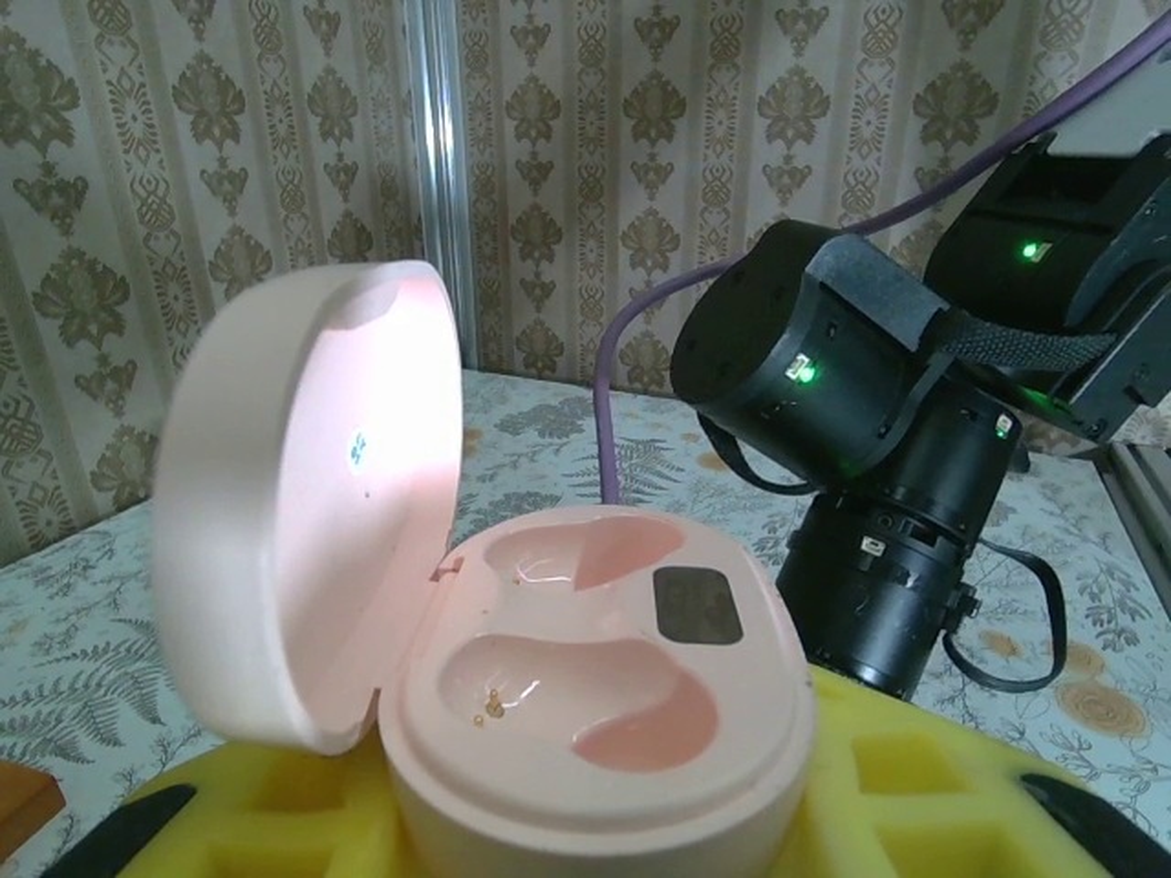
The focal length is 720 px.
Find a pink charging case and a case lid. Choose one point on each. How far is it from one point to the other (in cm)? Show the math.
Pink charging case: at (582, 685), depth ~ 6.4 cm
Case lid: at (348, 421), depth ~ 7.8 cm
Gap in the image plane ~ 3.5 cm
Depth gap = 7.8 - 6.4 = 1.4 cm
Straight-line distance = sqrt(gap in the image plane**2 + depth gap**2) = sqrt(3.5**2 + 1.4**2) = 3.8 cm
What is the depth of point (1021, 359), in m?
0.215
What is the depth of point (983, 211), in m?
0.257
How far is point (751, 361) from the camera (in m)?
0.207
